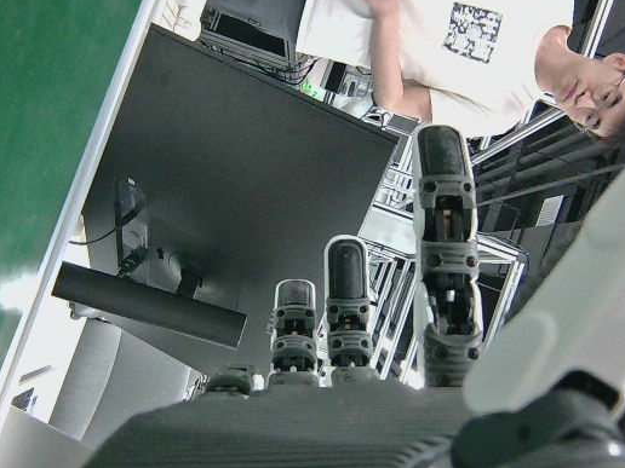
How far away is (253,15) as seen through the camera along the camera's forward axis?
1.313 meters

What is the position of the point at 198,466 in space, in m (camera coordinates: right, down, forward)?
(-0.018, 0.036, 0.085)

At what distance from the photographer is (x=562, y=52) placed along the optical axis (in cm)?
130.4

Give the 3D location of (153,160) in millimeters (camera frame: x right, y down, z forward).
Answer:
(-160, -74, 565)

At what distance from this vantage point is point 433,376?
167 millimetres

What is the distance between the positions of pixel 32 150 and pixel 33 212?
0.026 meters

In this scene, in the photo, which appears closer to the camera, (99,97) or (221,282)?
(99,97)

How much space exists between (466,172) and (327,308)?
8.3 cm

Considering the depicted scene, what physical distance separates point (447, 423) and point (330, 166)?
0.402 metres

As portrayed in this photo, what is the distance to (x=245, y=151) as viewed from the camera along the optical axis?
0.510 metres

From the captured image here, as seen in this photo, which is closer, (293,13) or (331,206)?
(331,206)

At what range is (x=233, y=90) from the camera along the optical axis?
0.477m

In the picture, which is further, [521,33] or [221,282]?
[521,33]

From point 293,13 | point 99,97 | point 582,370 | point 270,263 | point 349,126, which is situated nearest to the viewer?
point 582,370

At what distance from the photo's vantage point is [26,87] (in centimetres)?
16.4

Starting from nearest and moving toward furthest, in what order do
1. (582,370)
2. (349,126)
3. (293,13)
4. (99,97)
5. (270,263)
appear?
1. (582,370)
2. (99,97)
3. (349,126)
4. (270,263)
5. (293,13)

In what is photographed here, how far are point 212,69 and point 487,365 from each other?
43.6cm

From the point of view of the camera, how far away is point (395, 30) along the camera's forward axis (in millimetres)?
1286

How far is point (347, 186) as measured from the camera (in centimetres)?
49.1

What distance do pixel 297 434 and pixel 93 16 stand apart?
16.2cm

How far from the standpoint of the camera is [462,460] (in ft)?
0.256

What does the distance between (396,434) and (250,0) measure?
133.0 cm

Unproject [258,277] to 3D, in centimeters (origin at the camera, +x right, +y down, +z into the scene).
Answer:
(-5.9, 4.8, 61.2)
